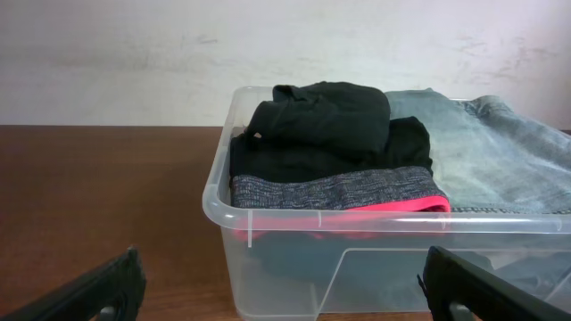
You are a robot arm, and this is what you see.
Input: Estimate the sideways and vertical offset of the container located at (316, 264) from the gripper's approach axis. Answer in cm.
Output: right 2 cm, then down 9 cm
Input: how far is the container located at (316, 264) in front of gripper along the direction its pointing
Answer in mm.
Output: roughly 86 mm
